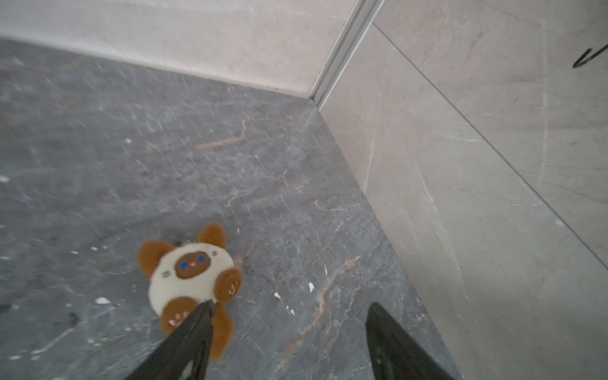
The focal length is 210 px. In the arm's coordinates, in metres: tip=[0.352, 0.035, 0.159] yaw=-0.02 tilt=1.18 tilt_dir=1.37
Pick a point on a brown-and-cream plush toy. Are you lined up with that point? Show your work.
Brown-and-cream plush toy: at (189, 273)
Going straight down, the gripper lands at: (234, 344)
Gap right in the image ≈ -0.056 m
Gap up in the image ≈ 0.043 m
Image right, in the arm's axes = (cos(yaw), sin(yaw)) = (cos(-0.02), sin(-0.02)) = (1.000, -0.020)
Image up, in the arm's axes = (-sin(yaw), cos(yaw)) = (0.020, 1.000)
Move = gap right * image right + gap up * image up = -0.056 * (1.000, -0.020) + 0.043 * (0.020, 1.000) = (-0.055, 0.044) m
Goal = tip + move = (0.352, 0.035) + (-0.055, 0.044) = (0.297, 0.079) m
Distance to move = sqrt((-0.055)^2 + 0.044^2) = 0.070 m
Lined up (within 0.02 m)? 0.070 >= 0.02, so no
